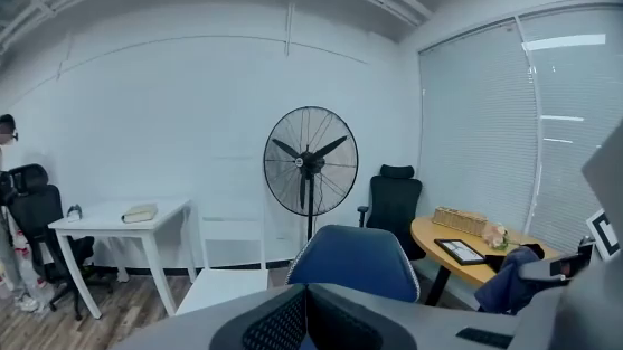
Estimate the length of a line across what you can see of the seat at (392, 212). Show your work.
Physical size ≈ 55.3 cm
Edges: (360, 214), (415, 212)
Apparent size = √((415 − 360)² + (214 − 212)²) = 55 px
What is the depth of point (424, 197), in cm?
146.6
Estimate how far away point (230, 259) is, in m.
1.411
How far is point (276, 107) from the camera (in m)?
1.257
